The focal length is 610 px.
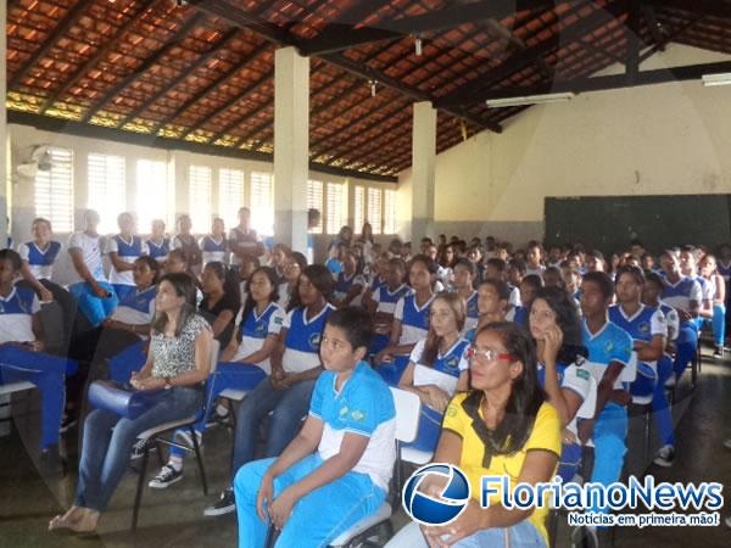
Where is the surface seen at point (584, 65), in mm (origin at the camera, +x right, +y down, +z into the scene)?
(4209, -4021, 11742)

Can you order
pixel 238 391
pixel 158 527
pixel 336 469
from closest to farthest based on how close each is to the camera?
1. pixel 336 469
2. pixel 158 527
3. pixel 238 391

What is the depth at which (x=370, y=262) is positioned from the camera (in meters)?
7.36

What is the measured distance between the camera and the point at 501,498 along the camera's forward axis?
153 cm

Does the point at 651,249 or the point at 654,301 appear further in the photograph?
the point at 651,249

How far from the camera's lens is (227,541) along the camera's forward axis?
96.6 inches

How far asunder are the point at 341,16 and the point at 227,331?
4.89 metres

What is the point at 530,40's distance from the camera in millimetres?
9742

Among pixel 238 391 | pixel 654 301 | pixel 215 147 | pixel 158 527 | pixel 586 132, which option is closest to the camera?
pixel 158 527

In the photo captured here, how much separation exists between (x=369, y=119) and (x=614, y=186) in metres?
5.10

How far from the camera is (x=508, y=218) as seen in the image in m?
13.2

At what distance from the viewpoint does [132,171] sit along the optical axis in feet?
28.7

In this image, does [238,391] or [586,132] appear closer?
[238,391]

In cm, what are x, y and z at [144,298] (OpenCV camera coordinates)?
(-139, 16, 382)

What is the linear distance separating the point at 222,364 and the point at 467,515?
201 centimetres

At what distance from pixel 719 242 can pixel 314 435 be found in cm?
1106

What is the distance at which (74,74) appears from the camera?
709cm

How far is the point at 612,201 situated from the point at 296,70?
750cm

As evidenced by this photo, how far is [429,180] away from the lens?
10820 millimetres

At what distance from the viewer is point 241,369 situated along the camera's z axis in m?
3.16

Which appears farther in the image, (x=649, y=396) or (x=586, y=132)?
(x=586, y=132)

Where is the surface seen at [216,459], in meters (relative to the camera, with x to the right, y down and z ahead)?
(-0.80, 1.00, 3.27)

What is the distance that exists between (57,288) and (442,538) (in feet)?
11.0
